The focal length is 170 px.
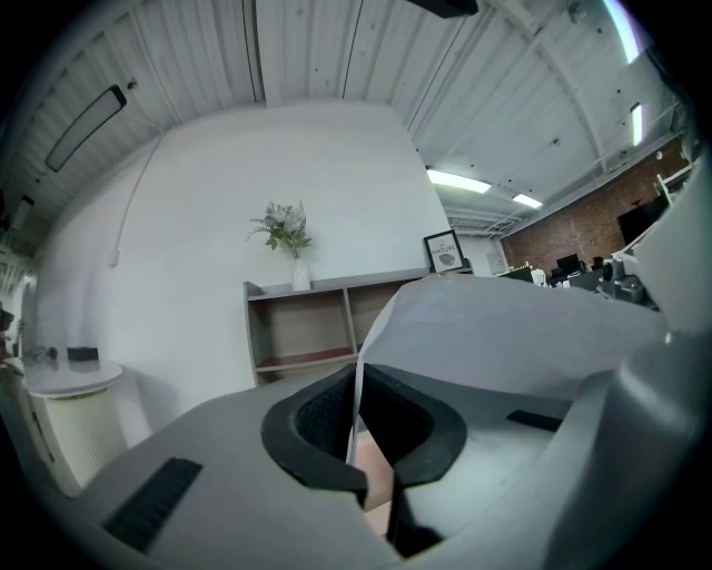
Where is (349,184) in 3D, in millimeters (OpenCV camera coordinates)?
(-44, -569, 857)

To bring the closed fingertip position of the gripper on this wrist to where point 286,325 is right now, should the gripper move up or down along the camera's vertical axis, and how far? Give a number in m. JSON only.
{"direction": "down", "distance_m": 0.111}

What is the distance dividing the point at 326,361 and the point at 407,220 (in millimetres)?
821

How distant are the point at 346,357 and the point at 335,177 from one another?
0.912 m

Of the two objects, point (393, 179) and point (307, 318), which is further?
point (393, 179)

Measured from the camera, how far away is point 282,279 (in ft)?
2.238

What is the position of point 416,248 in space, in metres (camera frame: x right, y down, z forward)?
(0.320, -0.200, 0.873)

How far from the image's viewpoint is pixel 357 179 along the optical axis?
34.50 inches

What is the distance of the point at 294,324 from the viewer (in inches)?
25.75

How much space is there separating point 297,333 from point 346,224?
1.823ft

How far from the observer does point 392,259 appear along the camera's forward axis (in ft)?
2.701

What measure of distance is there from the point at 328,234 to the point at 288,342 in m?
0.514

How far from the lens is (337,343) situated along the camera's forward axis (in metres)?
0.677

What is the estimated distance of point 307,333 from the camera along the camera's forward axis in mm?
659

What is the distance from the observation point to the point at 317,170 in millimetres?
827

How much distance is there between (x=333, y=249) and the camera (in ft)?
2.493

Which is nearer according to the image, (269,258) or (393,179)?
(269,258)

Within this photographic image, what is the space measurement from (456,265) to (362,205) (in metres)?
0.587

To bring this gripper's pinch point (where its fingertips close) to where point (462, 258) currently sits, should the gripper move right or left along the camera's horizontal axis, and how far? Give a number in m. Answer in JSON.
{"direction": "right", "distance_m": 0.530}

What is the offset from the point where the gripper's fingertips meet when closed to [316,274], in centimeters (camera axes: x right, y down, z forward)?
(-18.8, -10.2, 61.0)

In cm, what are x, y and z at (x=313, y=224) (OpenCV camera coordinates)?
(-21.3, -29.3, 76.1)

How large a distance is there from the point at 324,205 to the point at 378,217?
291mm

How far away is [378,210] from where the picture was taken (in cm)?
86.4

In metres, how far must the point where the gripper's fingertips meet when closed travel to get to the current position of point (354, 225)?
0.786
